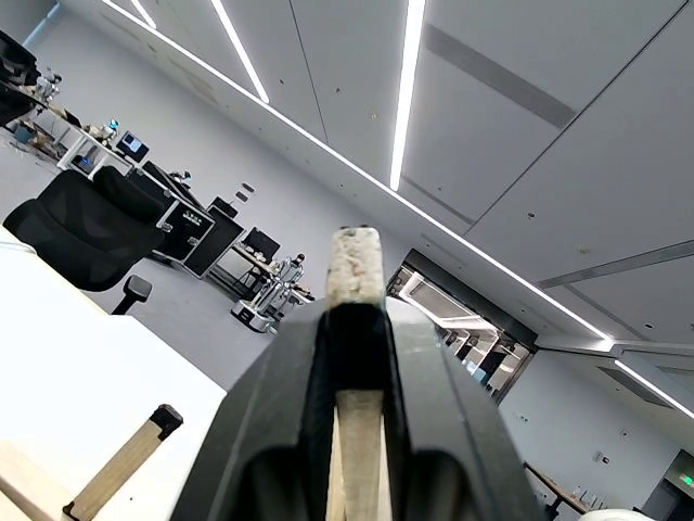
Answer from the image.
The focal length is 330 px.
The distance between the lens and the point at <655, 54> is 138cm.
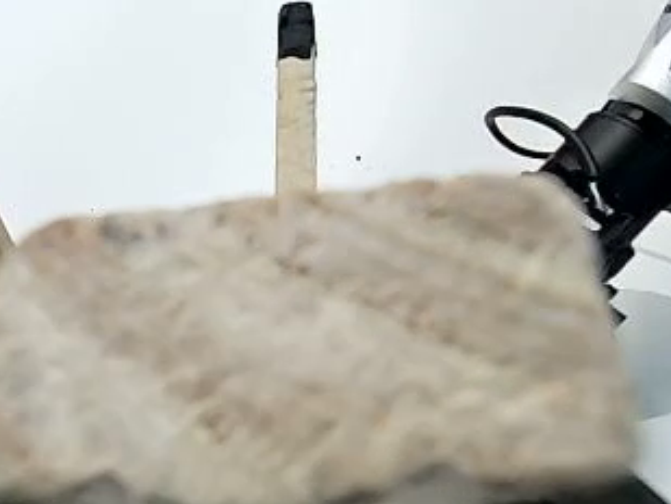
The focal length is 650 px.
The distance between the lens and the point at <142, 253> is 6cm.
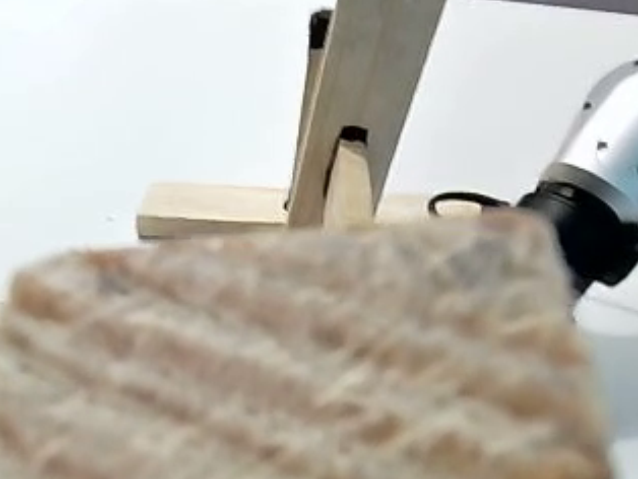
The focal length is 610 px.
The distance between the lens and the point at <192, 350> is 5cm.
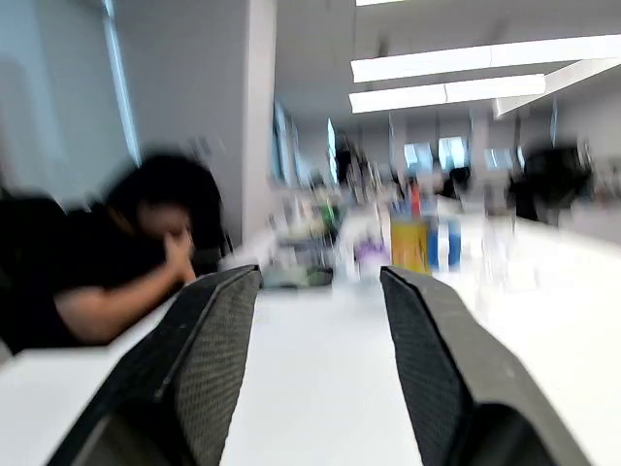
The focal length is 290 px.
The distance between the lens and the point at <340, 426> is 32cm.
